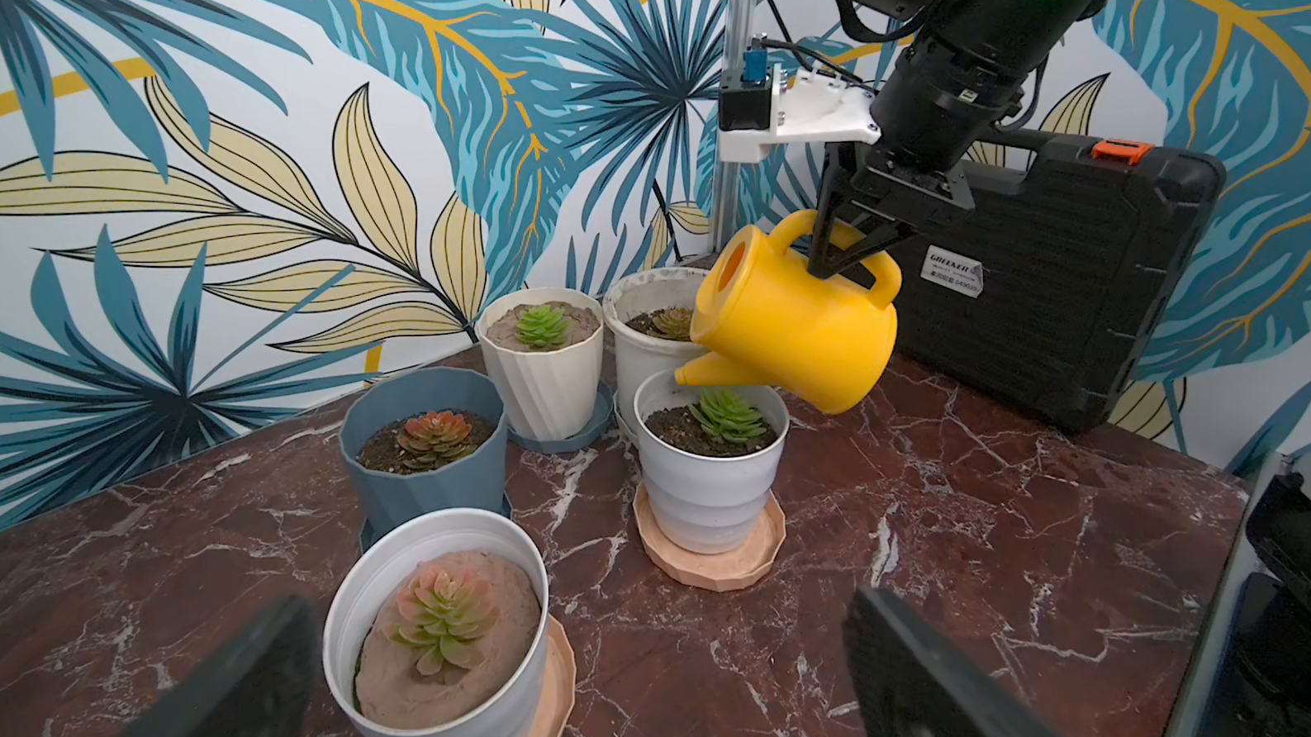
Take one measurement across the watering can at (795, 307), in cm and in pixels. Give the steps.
Real span ~ 12.0 cm
Edge pixels: (780, 386), (814, 210)
Apparent span = sqrt((814 - 780)**2 + (386 - 210)**2) = 179 px
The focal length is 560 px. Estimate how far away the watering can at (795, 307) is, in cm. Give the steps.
Depth = focal length * real span / apparent span = 560 * 12.0 / 179 = 37.5 cm
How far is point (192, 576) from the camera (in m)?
0.49
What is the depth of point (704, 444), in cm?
47.8
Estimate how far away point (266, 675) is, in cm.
8.1
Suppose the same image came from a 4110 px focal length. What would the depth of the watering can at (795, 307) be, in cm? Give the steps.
Depth = focal length * real span / apparent span = 4110 * 12.0 / 179 = 275.5 cm
